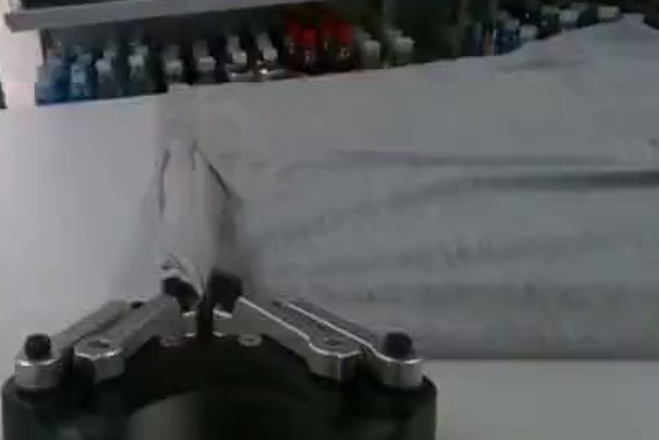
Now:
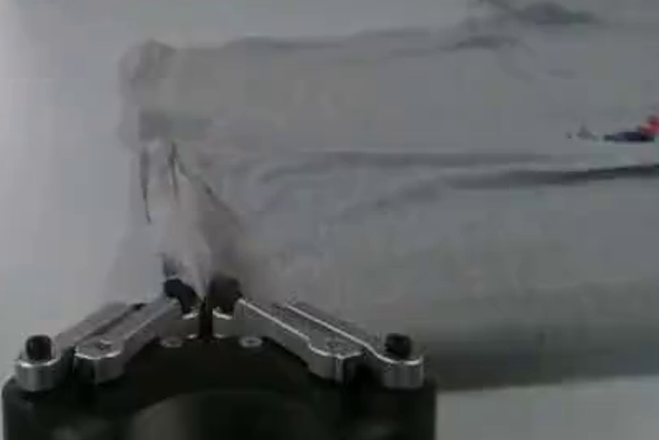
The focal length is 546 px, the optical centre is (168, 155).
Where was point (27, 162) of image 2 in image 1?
out of view
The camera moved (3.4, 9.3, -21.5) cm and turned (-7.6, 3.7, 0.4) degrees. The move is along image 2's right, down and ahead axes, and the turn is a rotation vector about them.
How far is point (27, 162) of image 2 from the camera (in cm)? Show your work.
Same point in image 1: out of view, so can't triangulate
Estimated depth ≈ 34.7 cm
